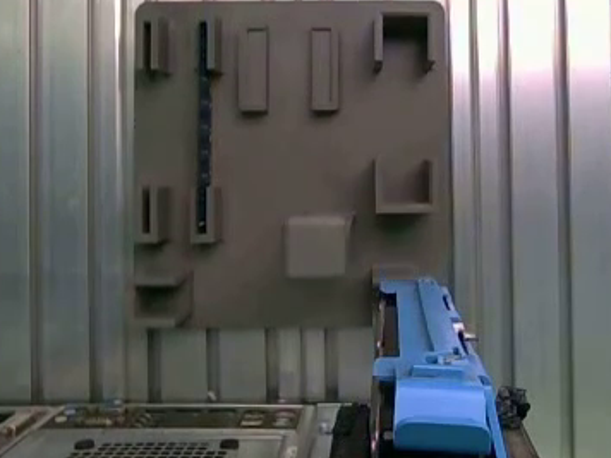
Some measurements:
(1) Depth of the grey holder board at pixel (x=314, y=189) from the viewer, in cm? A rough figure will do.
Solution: It's roughly 45 cm from the lens.
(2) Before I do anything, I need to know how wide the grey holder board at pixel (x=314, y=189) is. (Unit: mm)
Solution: About 208 mm across.
